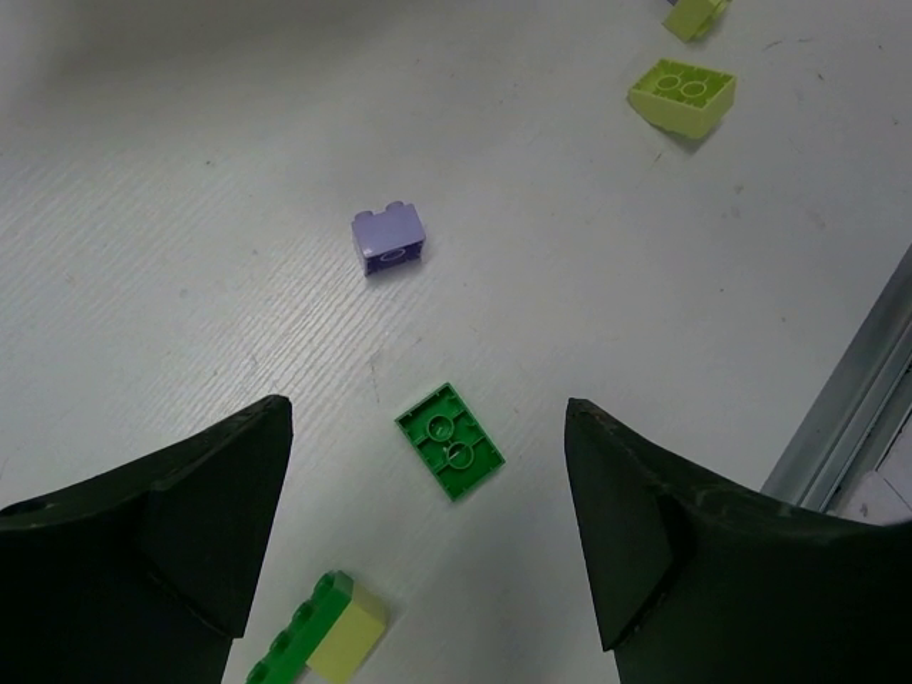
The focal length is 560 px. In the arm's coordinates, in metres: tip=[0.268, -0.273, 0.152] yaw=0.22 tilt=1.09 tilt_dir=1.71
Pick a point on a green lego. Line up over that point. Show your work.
Green lego: at (445, 433)
Going straight down, the gripper lands at: (399, 432)
Error right in the image ≈ 0.022 m
Error up in the image ≈ -0.001 m
Image right, in the arm's axes = (cos(yaw), sin(yaw)) = (cos(0.22), sin(0.22)) = (0.976, 0.218)
Image up, in the arm's axes = (-sin(yaw), cos(yaw)) = (-0.218, 0.976)
Move = error right × image right + error up × image up = 0.022 × (0.976, 0.218) + (-0.001) × (-0.218, 0.976) = (0.022, 0.004) m
New position = tip + move = (0.268, -0.273) + (0.022, 0.004) = (0.290, -0.269) m
Distance to move = √(0.022² + 0.004²) = 0.022 m
Lined up before the move (within 0.02 m)? 0.022 ≥ 0.02, so no
